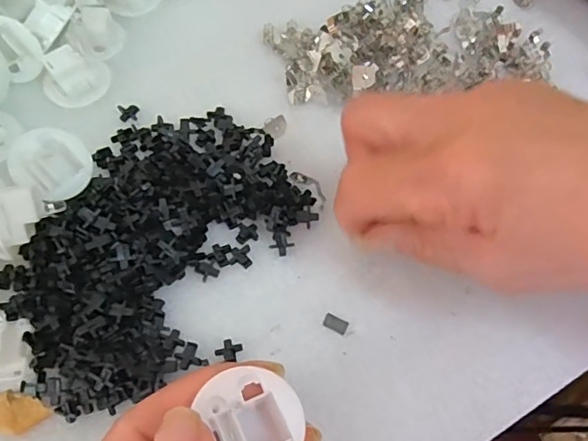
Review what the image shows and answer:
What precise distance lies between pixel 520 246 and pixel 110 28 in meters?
0.235

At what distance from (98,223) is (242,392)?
10.7cm

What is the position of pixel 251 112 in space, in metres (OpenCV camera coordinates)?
(-0.022, -0.055, 0.265)

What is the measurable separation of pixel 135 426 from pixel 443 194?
0.373ft

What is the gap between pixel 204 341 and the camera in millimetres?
210

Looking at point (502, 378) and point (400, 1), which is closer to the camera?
point (502, 378)

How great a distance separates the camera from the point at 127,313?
0.668ft

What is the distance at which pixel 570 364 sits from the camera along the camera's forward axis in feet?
0.685

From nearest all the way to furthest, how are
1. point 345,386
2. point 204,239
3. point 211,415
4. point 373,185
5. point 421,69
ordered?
point 211,415 < point 373,185 < point 345,386 < point 204,239 < point 421,69

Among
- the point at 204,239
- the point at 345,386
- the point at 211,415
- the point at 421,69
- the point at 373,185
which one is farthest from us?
the point at 421,69

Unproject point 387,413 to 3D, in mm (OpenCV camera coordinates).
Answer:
(37, 77, 204)

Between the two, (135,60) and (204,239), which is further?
(135,60)

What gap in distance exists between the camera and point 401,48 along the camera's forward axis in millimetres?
278

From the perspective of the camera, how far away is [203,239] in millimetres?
230

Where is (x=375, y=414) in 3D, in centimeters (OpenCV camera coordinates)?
(3.2, 7.7, 20.3)

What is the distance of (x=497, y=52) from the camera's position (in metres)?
0.280

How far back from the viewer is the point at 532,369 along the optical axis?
210mm

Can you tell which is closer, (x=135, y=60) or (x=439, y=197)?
(x=439, y=197)

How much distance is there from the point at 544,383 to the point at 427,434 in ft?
0.174

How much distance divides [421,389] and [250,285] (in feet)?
0.271

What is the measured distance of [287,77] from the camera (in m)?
0.275

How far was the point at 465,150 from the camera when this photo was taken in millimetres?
156

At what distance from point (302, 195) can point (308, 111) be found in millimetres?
50
